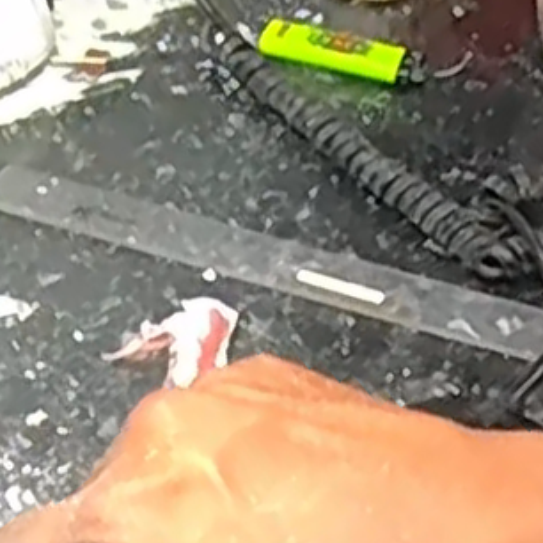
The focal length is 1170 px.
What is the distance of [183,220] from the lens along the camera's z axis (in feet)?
1.55

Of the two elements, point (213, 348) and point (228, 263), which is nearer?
point (213, 348)

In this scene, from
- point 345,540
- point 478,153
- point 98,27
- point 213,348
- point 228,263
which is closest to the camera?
point 345,540

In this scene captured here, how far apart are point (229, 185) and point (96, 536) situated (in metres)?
0.26

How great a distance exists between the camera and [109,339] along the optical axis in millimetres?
429

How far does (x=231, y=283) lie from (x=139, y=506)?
0.21 m

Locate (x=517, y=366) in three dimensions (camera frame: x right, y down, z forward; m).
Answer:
(0.088, 0.034, 0.420)

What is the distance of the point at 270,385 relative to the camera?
283 millimetres

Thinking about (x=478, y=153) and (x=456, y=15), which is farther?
(x=456, y=15)

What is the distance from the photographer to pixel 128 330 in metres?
0.43

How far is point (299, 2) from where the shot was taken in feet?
1.92

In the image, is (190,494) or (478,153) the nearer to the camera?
(190,494)

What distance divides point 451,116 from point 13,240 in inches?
7.92

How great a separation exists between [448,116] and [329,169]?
6.9 centimetres

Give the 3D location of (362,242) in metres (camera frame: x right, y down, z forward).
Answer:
(0.037, -0.012, 0.468)

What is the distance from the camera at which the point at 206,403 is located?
26.9 cm

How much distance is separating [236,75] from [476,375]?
19.4 centimetres

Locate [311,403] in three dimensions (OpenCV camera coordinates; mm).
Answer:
(9, 31, 277)

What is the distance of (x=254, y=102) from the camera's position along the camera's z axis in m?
0.52

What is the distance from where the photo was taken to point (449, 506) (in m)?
0.26

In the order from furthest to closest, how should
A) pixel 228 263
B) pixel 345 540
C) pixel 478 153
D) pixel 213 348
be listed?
pixel 478 153, pixel 228 263, pixel 213 348, pixel 345 540

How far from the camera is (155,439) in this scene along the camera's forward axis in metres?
0.26

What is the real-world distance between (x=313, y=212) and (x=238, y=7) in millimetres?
151
